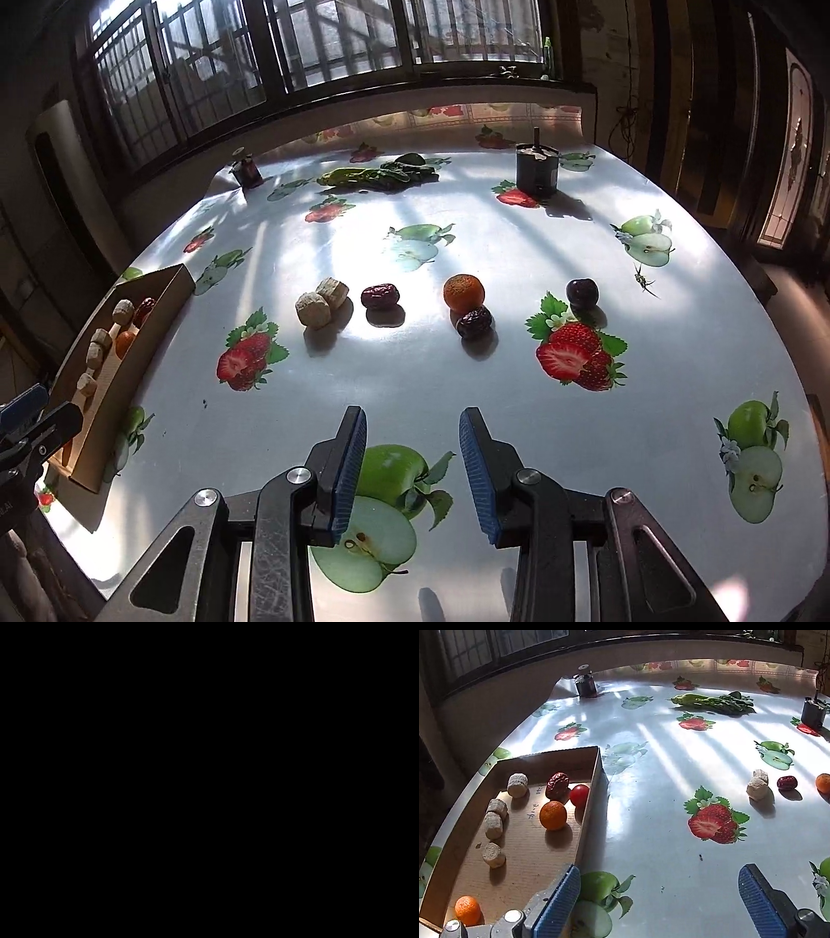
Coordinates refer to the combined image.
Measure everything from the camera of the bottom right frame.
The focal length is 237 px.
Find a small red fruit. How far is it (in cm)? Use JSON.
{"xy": [579, 795], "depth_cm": 28.9}
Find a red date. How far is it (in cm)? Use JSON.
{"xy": [557, 786], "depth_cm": 30.8}
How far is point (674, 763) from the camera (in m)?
0.365
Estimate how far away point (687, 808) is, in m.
0.294
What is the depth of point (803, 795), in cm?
30.0
